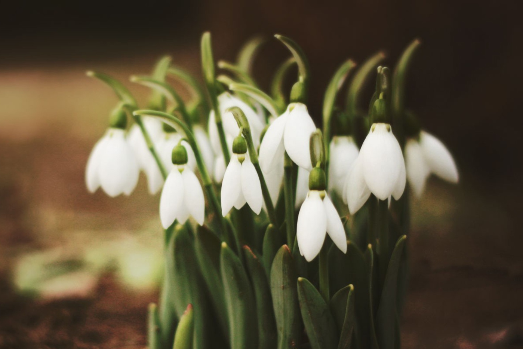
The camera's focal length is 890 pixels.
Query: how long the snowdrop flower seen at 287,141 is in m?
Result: About 0.032 m
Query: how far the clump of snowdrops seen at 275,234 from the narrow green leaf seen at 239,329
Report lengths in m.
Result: About 0.032 m
